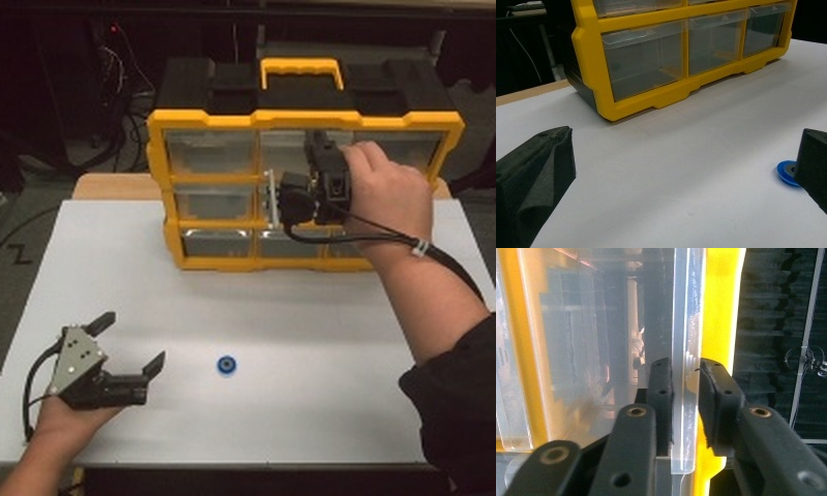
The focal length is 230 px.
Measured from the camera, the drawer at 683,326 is nine centimetres away.
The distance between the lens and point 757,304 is one hundred eighty centimetres.
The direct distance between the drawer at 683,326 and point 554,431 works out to nine centimetres.
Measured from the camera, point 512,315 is eleven centimetres away.
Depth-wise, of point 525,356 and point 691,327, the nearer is point 691,327.
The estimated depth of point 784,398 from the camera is one hundred ninety-four centimetres.
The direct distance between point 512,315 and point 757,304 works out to one hundred ninety-six centimetres.
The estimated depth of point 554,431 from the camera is thirteen centimetres.
